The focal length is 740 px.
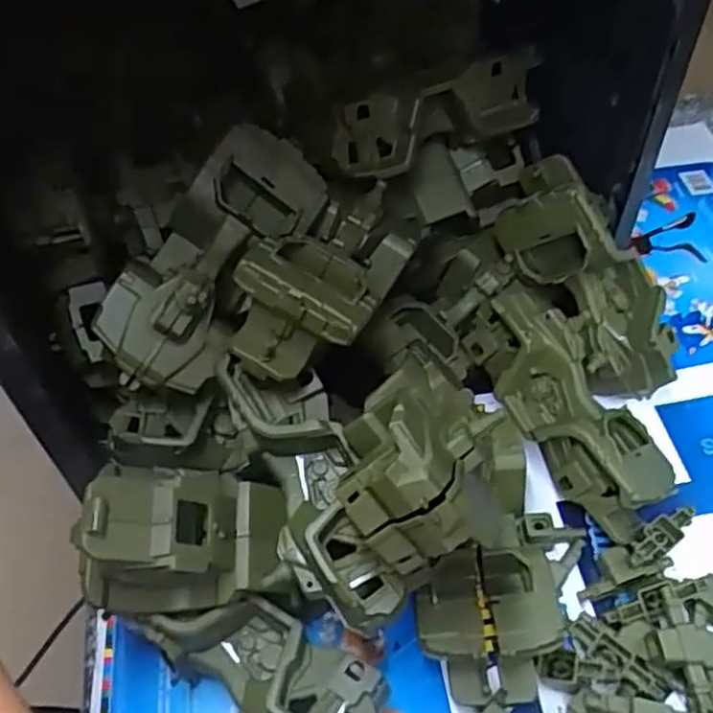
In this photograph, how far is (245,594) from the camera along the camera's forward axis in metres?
0.408

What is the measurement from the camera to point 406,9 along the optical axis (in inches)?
22.43

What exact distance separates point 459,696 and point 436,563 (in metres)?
0.076

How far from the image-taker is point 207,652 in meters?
0.427

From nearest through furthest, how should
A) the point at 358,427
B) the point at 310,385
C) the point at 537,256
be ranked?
1. the point at 358,427
2. the point at 310,385
3. the point at 537,256

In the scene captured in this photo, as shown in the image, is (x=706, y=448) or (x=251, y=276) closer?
(x=251, y=276)

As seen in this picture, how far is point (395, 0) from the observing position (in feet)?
1.836

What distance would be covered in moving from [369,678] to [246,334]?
0.199m

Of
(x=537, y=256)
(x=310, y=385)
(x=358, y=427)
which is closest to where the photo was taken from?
(x=358, y=427)

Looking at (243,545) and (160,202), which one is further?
(160,202)

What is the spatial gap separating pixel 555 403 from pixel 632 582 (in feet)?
0.410

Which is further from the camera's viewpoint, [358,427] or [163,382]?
[163,382]

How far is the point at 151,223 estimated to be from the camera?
484 mm

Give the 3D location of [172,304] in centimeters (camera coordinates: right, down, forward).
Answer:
(-10.7, -3.0, 43.0)

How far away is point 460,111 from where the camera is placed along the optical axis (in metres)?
0.510

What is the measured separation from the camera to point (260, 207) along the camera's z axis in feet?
1.626

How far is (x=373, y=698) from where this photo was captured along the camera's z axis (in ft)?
1.292

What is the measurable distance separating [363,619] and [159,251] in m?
0.266

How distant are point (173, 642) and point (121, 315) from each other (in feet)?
0.619

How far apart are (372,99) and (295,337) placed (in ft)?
0.552

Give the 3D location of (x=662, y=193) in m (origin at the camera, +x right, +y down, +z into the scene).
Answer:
(0.294, -0.157, 0.708)

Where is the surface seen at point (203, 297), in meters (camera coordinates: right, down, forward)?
(-0.090, -0.035, 0.436)

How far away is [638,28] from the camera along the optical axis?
0.589 meters
